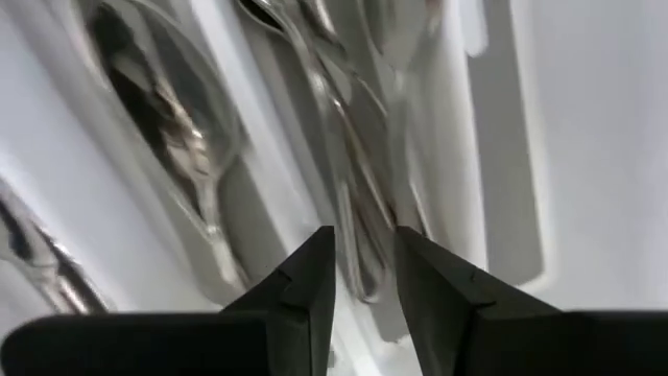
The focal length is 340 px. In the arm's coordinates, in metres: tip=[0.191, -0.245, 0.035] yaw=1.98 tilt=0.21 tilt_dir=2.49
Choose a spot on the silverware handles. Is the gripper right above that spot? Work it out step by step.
Silverware handles: at (355, 188)
Where the gripper would land: (348, 219)
Gap right in the picture ≈ 0.002 m
Gap up in the picture ≈ 0.012 m
Picture right, in the arm's axes = (cos(yaw), sin(yaw)) = (cos(1.98), sin(1.98)) = (-0.398, 0.917)
Picture up, in the arm's axes = (-sin(yaw), cos(yaw)) = (-0.917, -0.398)
Move = gap right * picture right + gap up * picture up = 0.002 * (-0.398, 0.917) + 0.012 * (-0.917, -0.398) = (-0.012, -0.003) m
New position = tip + move = (0.191, -0.245) + (-0.012, -0.003) = (0.179, -0.248) m
Length of the move = sqrt((-0.012)^2 + (-0.003)^2) = 0.012 m
Lined up (within 0.02 m)? 0.012 < 0.02, so yes
